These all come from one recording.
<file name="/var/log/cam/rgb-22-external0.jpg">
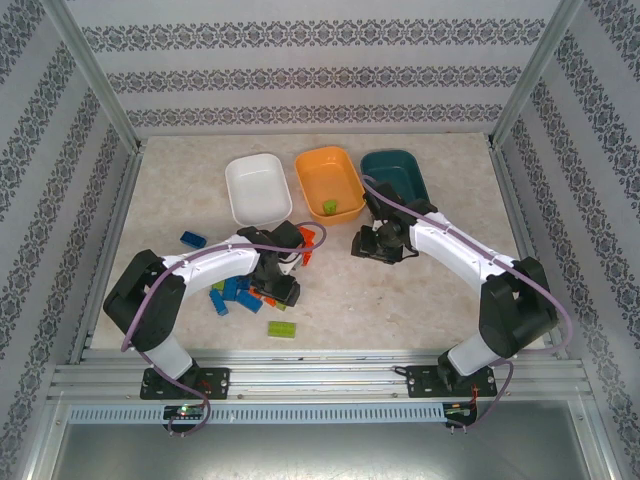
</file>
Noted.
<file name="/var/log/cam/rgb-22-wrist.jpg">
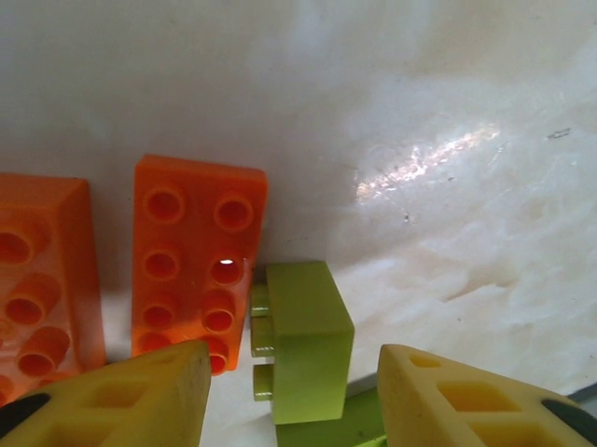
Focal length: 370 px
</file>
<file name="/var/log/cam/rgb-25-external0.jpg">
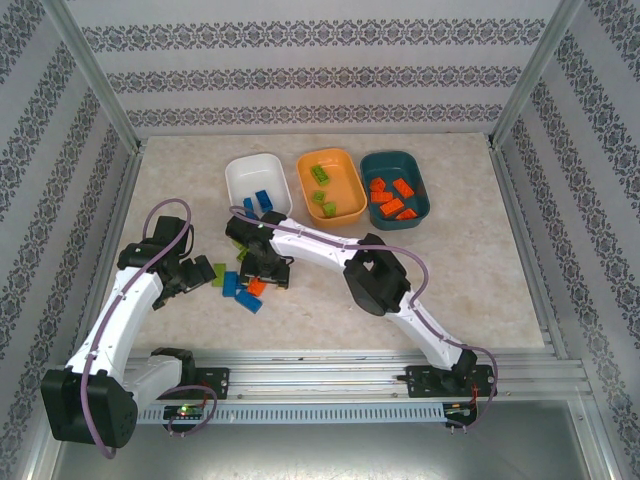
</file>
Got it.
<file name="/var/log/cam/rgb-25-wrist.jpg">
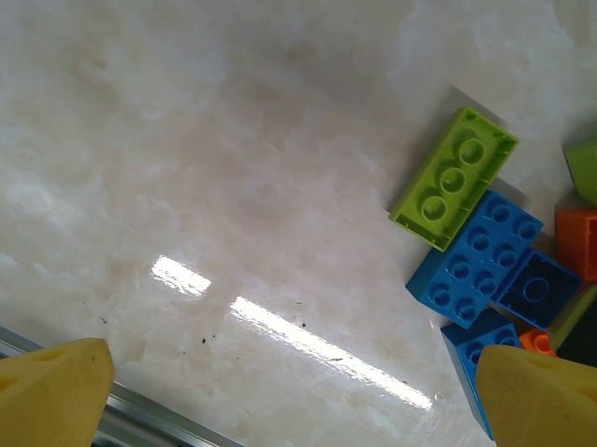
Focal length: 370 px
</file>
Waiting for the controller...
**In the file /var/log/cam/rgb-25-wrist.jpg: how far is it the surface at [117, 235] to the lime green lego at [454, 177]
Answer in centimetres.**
17.3 cm

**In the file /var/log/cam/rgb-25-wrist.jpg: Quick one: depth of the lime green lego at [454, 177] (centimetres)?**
17.6 cm

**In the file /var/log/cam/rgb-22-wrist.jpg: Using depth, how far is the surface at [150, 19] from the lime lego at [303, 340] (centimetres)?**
8.0 cm

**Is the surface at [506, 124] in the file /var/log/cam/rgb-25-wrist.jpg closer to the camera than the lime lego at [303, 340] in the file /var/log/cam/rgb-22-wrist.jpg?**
no

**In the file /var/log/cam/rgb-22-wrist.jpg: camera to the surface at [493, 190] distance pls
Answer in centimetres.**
11.2 cm

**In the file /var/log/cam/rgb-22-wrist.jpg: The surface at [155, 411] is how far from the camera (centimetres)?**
6.1 cm

